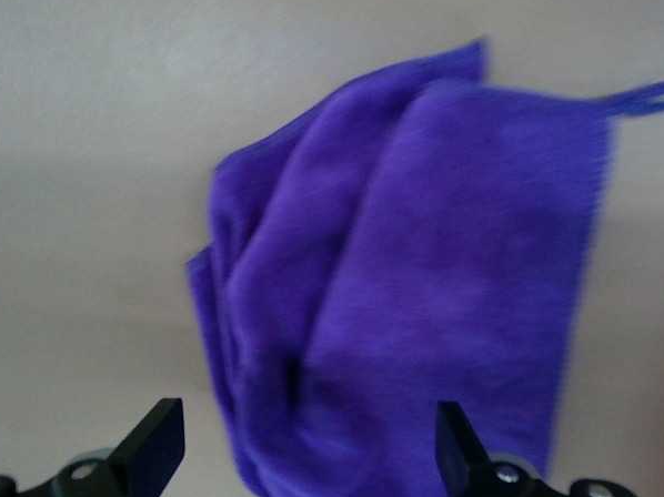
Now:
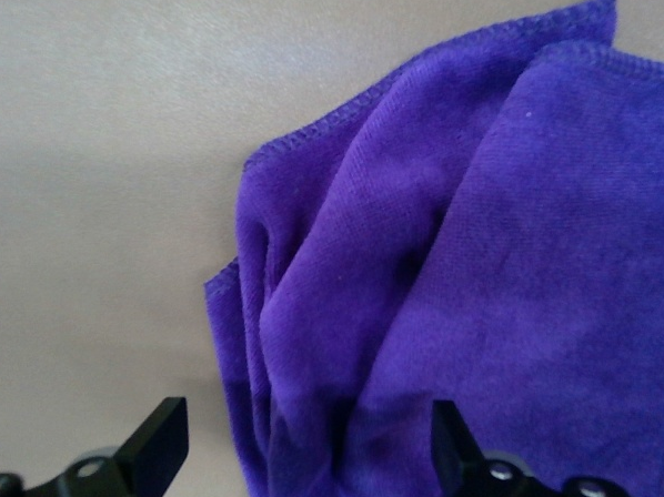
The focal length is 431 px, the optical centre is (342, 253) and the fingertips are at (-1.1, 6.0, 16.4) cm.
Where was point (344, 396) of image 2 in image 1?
[295, 347]
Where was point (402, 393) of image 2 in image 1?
[339, 343]
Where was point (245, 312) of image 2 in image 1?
[217, 284]
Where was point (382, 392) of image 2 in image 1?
[324, 343]
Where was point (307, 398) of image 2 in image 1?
[266, 350]
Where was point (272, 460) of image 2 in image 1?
[243, 405]
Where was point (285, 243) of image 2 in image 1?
[246, 230]
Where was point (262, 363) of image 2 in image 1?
[231, 325]
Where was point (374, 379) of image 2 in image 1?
[318, 334]
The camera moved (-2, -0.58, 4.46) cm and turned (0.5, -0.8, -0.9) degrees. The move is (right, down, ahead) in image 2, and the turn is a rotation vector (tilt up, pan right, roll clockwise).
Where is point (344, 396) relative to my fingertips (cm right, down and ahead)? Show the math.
Same point in image 1: (295, 347)
Lens distortion: small
With the camera's turn undone = (295, 347) rotated by (-0.5, 0.8, 0.9) degrees = (299, 350)
Disparity in y = 350 - 396 = -46 px
Pixels from centre = 350 - 253 = 97 px
Depth = (focal length * move down - pixels from centre * move ahead) / disparity = (431 * (-0.58) - 97 * 4.46) / (-46) = (-249.98 - 432.62) / (-46) = -682.6 / (-46) = 14.8 cm
Right of the camera = (x - centre x) * depth / focal length = (344 - 342) * 14.8 / 431 = 0.1 cm
Down from the camera = (y - centre y) * depth / focal length = (396 - 253) * 14.8 / 431 = 4.9 cm
Offset = (right, down, depth) - fingertips = (0.1, 4.9, 14.8) - (-1.1, 6.0, 16.4) = (1.2, -1.1, -1.6) cm
Between the fingers? maybe
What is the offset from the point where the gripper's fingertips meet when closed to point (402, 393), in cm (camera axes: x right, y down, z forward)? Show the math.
Same point in image 1: (339, 343)
Lens distortion: small
With the camera's turn undone = (339, 343) rotated by (-0.5, 0.8, 0.9) degrees = (344, 347)
Disparity in x = 344 - 402 = -58 px
Pixels from centre = 344 - 342 = 2 px
Depth = (focal length * move right - pixels from centre * move ahead) / disparity = (431 * (-2) - 2 * 4.46) / (-58) = (-862 - 8.92) / (-58) = -870.92 / (-58) = 15.0 cm
Right of the camera = (x - centre x) * depth / focal length = (402 - 342) * 15.0 / 431 = 2.1 cm
Down from the camera = (y - centre y) * depth / focal length = (393 - 253) * 15.0 / 431 = 4.9 cm
Offset = (right, down, depth) - fingertips = (2.1, 4.9, 15.0) - (-1.1, 6.0, 16.4) = (3.2, -1.1, -1.4) cm
Between the fingers? maybe
